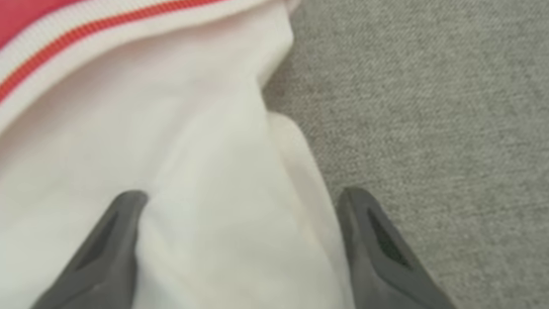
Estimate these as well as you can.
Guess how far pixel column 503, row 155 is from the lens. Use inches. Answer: Roughly 4.2 inches
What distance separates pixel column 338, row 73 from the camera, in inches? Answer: Roughly 4.7 inches
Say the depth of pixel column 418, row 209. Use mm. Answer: Roughly 100 millimeters
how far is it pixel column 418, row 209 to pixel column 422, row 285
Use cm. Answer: Roughly 2.4 centimeters
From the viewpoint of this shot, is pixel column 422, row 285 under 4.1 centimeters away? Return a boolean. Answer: False
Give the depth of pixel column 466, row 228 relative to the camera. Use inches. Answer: Roughly 3.8 inches
